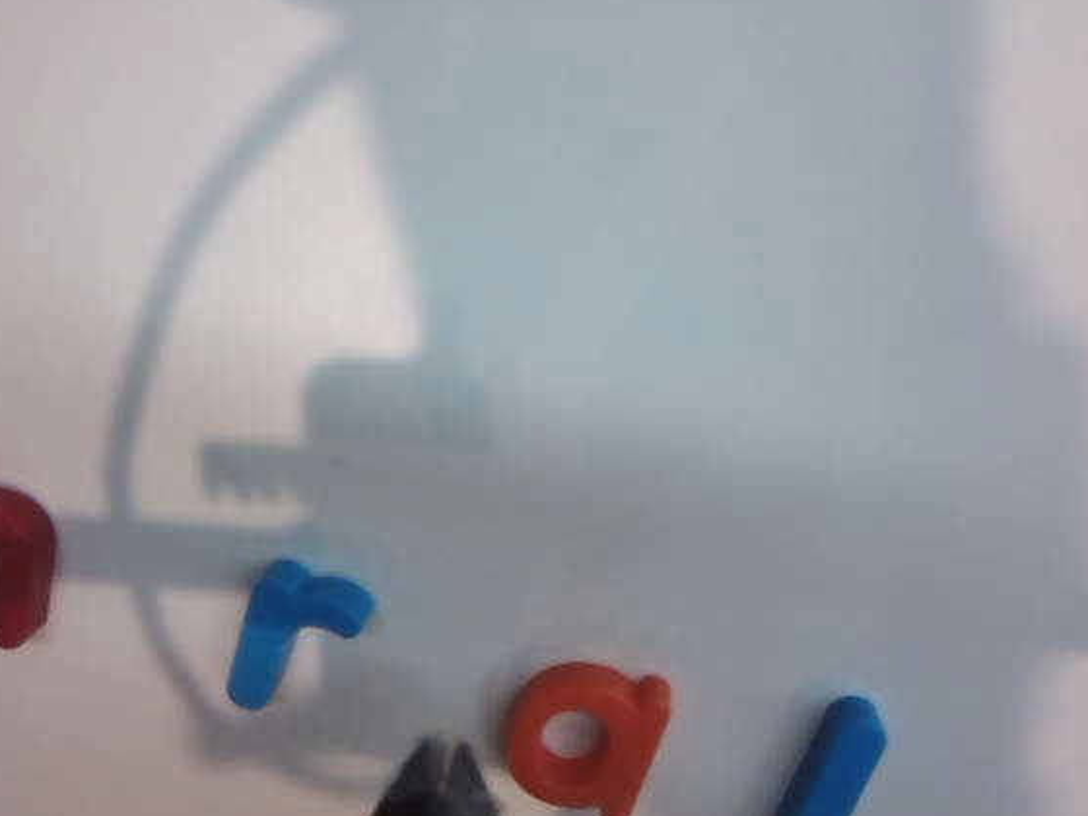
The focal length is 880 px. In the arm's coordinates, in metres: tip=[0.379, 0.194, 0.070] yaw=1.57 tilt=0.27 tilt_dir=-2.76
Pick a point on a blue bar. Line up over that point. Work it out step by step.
Blue bar: pixel (822, 789)
Spot straight below the gripper: (490, 615)
Gap right in the picture ≈ 0.048 m
Gap up in the picture ≈ -0.022 m
Picture right, in the arm's axes = (cos(yaw), sin(yaw)) = (cos(1.57), sin(1.57)) = (0.001, 1.000)
Picture up, in the arm's axes = (-sin(yaw), cos(yaw)) = (-1.000, 0.001)
Move = gap right × picture right + gap up × picture up = 0.048 × (0.001, 1.000) + (-0.022) × (-1.000, 0.001) = (0.022, 0.048) m
New position = tip + move = (0.379, 0.194) + (0.022, 0.048) = (0.401, 0.242) m
Distance to move = √(0.022² + 0.048²) = 0.053 m
Lined up before moving (within 0.02 m)? 0.053 ≥ 0.02, so no
